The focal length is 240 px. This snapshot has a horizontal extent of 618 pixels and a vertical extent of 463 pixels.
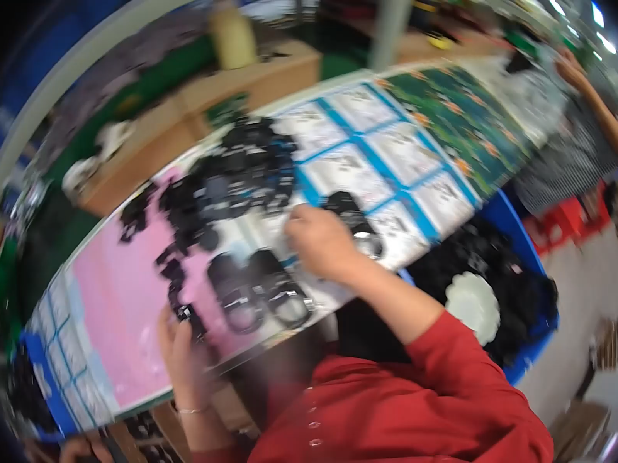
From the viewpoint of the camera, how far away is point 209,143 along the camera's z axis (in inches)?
17.50

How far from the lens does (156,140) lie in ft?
1.284

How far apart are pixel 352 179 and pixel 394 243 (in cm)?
13.7

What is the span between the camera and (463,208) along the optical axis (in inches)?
15.48

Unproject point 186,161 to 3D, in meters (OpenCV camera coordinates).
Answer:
(-0.252, -0.147, 0.429)

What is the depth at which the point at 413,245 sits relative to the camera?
0.373 m

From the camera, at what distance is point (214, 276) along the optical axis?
0.361m

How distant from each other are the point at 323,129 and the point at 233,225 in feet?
0.851

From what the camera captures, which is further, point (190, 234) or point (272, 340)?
point (190, 234)

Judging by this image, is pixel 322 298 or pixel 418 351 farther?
pixel 322 298

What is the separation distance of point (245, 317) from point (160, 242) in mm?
214

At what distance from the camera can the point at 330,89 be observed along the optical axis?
19.24 inches

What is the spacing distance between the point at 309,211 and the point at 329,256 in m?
0.070

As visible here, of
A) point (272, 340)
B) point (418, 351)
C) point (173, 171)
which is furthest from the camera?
point (173, 171)

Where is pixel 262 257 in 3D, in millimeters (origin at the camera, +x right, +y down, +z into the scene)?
(-74, 41, 370)

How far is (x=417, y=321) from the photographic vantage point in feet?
0.850

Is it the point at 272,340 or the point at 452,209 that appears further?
the point at 452,209

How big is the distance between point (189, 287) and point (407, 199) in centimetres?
41.3

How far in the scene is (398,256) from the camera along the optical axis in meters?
0.368

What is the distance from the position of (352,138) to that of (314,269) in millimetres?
287

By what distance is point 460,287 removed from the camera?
0.588 meters

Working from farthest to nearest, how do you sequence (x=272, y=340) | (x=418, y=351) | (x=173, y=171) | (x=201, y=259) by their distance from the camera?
1. (x=173, y=171)
2. (x=201, y=259)
3. (x=272, y=340)
4. (x=418, y=351)

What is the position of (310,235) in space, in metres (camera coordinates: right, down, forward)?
(0.003, 0.005, 0.296)
